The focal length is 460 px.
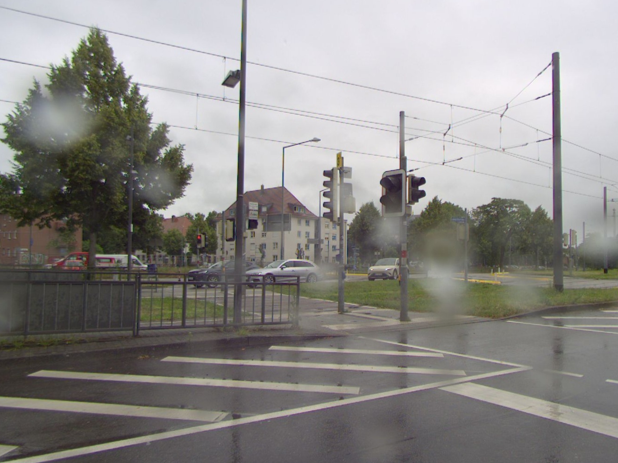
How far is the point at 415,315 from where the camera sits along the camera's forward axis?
1021 centimetres

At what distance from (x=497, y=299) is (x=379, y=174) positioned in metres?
4.76

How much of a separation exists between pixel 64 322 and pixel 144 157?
25226 millimetres

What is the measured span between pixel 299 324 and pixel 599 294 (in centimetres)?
943

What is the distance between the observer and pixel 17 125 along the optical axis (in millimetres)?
27108

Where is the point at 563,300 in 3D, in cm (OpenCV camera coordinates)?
(658, 171, 1155)

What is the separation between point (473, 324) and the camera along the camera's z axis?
30.0 feet

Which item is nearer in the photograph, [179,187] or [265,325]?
[265,325]

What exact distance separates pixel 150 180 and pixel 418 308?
24.3 metres

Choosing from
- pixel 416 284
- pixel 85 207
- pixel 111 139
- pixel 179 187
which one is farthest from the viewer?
pixel 179 187

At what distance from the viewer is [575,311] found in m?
10.6

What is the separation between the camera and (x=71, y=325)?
679 cm

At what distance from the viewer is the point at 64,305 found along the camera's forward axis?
6701mm

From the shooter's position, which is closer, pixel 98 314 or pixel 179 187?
pixel 98 314

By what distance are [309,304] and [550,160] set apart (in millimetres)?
10496

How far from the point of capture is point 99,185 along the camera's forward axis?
29.4 meters

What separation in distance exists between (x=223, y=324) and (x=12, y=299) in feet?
9.93

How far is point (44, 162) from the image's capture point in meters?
27.7

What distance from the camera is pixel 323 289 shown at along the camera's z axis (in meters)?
19.2

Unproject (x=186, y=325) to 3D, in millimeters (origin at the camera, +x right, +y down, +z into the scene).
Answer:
(-2055, 1516, 7778)

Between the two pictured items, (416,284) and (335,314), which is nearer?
(335,314)

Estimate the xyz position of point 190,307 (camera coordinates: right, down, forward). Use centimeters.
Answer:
(-309, 192, 1211)

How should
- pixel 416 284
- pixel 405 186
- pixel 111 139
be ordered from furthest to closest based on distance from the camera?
pixel 111 139 > pixel 416 284 > pixel 405 186
